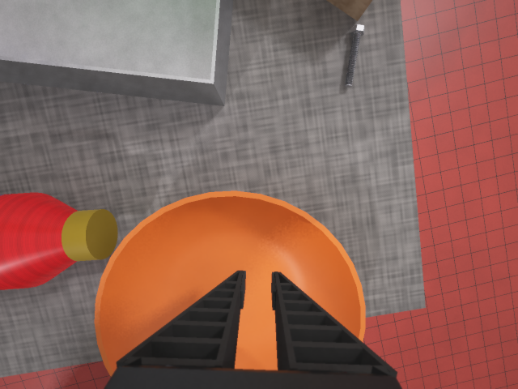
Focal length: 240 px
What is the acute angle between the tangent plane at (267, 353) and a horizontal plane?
~30 degrees.
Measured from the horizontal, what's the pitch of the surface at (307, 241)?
~48 degrees.
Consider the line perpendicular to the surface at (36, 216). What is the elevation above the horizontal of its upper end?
~34 degrees.
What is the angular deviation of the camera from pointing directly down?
~7 degrees.
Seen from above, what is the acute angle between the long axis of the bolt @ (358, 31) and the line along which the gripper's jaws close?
~84 degrees.
